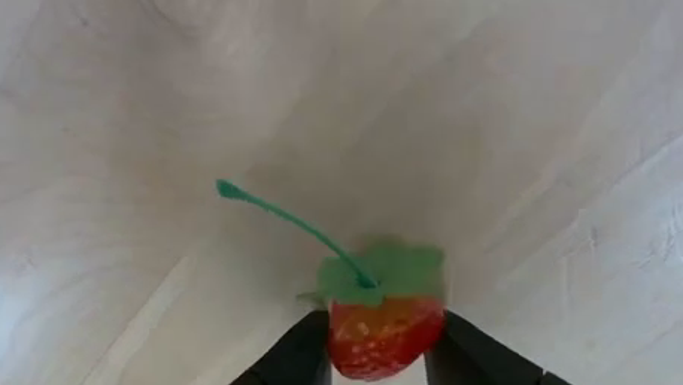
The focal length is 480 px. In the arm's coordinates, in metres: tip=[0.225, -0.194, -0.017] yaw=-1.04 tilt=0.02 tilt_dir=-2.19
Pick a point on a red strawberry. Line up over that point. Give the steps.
Red strawberry: pixel (381, 335)
Where the gripper would land: (365, 328)
Gap right in the image ≈ 0.003 m
Gap up in the image ≈ 0.004 m
Image right, in the arm's axes = (cos(yaw), sin(yaw)) = (cos(-1.04), sin(-1.04)) = (0.506, -0.862)
Image up, in the arm's axes = (-sin(yaw), cos(yaw)) = (0.862, 0.506)
Move = gap right * image right + gap up * image up = 0.003 * (0.506, -0.862) + 0.004 * (0.862, 0.506) = (0.005, -0.001) m
Goal = tip + move = (0.225, -0.194) + (0.005, -0.001) = (0.230, -0.195) m
Length of the move = sqrt(0.005^2 + (-0.001)^2) = 0.005 m
Lined up to begin with (within 0.02 m)? 0.005 < 0.02, so yes
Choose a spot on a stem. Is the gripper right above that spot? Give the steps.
Stem: pixel (367, 284)
Where the gripper would land: (365, 328)
Gap right in the image ≈ 0.000 m
Gap up in the image ≈ 0.010 m
Image right, in the arm's axes = (cos(yaw), sin(yaw)) = (cos(-1.04), sin(-1.04)) = (0.506, -0.862)
Image up, in the arm's axes = (-sin(yaw), cos(yaw)) = (0.862, 0.506)
Move = gap right * image right + gap up * image up = 0.000 * (0.506, -0.862) + 0.010 * (0.862, 0.506) = (0.009, 0.005) m
Goal = tip + move = (0.225, -0.194) + (0.009, 0.005) = (0.234, -0.189) m
Length of the move = sqrt(0.009^2 + 0.005^2) = 0.010 m
Lined up (within 0.02 m)? 0.010 < 0.02, so yes
